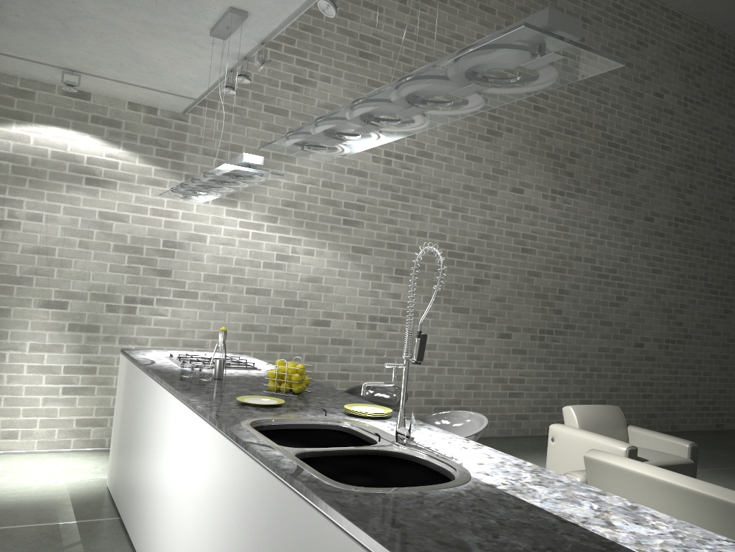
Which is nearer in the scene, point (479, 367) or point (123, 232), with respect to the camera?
point (123, 232)

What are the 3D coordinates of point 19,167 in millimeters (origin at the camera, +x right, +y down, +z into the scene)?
(-2784, -869, 5086)

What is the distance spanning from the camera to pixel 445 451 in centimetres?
227

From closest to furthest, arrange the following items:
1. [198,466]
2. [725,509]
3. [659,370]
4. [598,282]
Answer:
[198,466]
[725,509]
[598,282]
[659,370]

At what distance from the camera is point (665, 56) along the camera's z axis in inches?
353

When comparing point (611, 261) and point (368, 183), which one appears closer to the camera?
point (368, 183)

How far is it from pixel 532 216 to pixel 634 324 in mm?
2349

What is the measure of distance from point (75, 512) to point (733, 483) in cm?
602

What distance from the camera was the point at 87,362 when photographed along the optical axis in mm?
5354

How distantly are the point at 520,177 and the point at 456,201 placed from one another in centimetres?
101

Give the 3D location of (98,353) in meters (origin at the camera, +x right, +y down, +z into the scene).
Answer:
(-2.28, 0.66, 5.40)

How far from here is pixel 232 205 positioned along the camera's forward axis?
5.95 metres

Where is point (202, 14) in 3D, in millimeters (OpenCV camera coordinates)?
(-926, -1471, 3580)

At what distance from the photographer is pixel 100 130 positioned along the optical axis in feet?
17.6

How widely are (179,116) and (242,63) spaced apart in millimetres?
1690

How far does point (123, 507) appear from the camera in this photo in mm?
3882

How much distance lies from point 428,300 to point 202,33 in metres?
4.00

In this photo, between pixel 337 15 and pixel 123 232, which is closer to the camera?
pixel 123 232

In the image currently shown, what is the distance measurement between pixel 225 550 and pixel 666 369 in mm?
8371

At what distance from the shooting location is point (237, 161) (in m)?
3.06

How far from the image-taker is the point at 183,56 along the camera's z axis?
4.29m

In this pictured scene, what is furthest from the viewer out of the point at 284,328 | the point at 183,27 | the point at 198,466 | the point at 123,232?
the point at 284,328

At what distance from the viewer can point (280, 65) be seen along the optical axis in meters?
6.15
